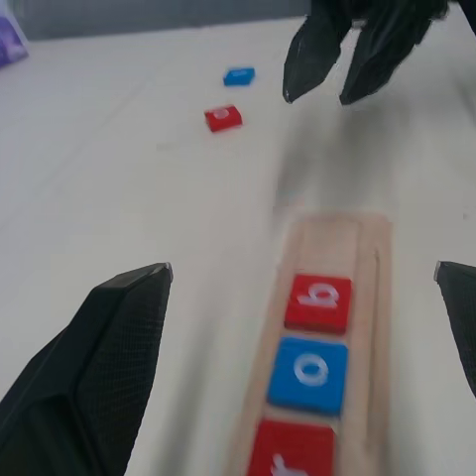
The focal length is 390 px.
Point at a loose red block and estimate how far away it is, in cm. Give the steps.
Location: (224, 118)
Opposite edges: (206, 122), (240, 114)
Apparent span = sqrt((240 - 206)**2 + (122 - 114)**2) = 35 px
Physical span ~ 3.1 cm
Depth = focal length * physical span / apparent span = 390 * 3.1 / 35 = 34.5 cm
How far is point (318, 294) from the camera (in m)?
0.20
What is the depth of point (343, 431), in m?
0.15
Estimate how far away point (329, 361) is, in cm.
17.1
